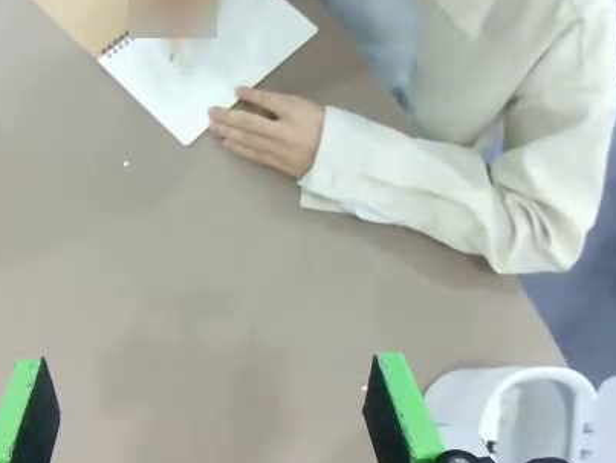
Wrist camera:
Which one is deeper in the image, pixel (424, 98) or pixel (583, 170)?
=> Pixel (424, 98)
Tell me the distance from the viewpoint to pixel (167, 87).
=> 21.9 inches
How far does the camera sit from pixel (263, 417)?
=> 19.8 inches
Estimate, in the real 3D scene, the distance from pixel (66, 301) to pixel (263, 417).
=> 8.6 inches
Quick check: how far is pixel (583, 170) from pixel (275, 182)?
=> 12.2 inches
